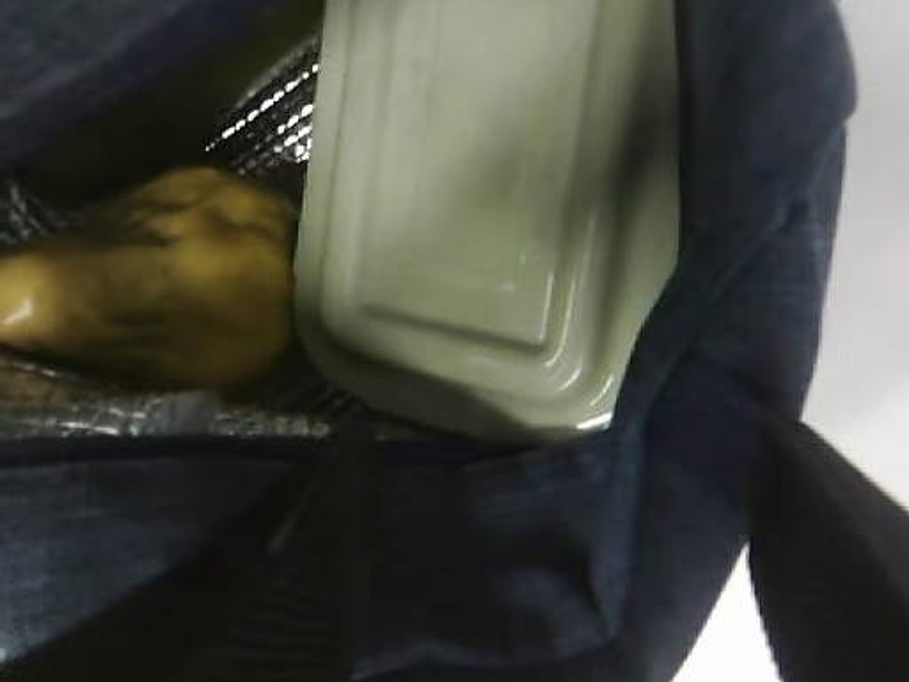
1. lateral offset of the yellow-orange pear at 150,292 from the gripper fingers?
9.3 cm left or so.
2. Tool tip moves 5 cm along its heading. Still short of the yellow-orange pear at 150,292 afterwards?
Yes
